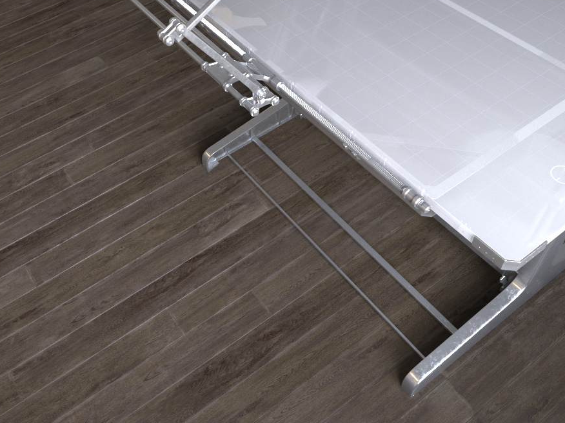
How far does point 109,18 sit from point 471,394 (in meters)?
2.27

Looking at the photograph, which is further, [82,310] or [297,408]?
[82,310]

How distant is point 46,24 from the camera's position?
2.72 meters

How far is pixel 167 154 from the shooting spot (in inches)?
84.4

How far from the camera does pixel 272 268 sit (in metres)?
1.81

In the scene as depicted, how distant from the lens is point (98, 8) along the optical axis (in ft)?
9.11

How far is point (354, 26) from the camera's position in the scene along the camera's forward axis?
126cm

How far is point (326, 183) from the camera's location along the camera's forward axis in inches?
78.9

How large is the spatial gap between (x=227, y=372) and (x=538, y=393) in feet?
2.72

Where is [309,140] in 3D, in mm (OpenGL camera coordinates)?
(103, 266, -2137)

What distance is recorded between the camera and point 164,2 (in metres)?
1.28

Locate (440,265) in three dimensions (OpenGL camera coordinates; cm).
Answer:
(49, -17, -178)

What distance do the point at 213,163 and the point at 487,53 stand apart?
115 cm

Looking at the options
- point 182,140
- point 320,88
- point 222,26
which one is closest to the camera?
point 320,88

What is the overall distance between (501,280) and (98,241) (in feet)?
4.16

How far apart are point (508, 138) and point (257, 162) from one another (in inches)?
46.1

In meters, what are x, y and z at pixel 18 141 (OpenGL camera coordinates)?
(-1.05, 0.28, -2.23)

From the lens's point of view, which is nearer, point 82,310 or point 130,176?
point 82,310

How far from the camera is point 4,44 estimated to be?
8.68 feet

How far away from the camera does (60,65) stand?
8.26 ft

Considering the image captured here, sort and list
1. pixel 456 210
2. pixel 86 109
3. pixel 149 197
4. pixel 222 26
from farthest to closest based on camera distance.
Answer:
pixel 86 109, pixel 149 197, pixel 222 26, pixel 456 210

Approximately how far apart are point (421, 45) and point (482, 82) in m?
0.16

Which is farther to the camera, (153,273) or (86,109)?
(86,109)
